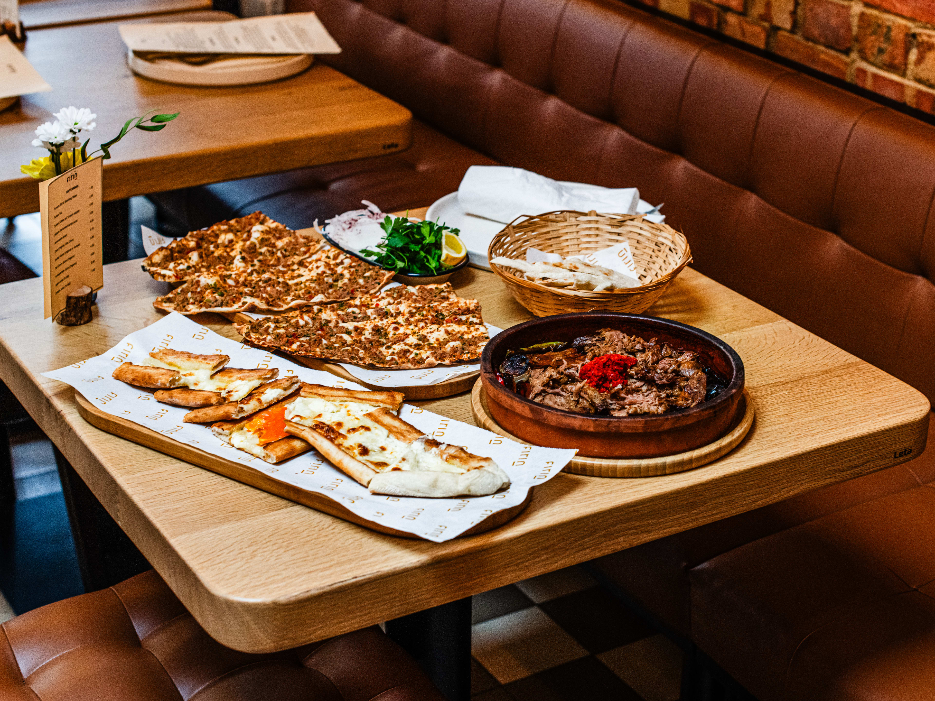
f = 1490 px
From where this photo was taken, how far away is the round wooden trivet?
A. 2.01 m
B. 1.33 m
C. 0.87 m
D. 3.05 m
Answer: B
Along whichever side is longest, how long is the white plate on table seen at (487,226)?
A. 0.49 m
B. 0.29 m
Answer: B
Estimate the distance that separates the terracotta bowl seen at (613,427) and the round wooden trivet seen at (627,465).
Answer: 0.04 m
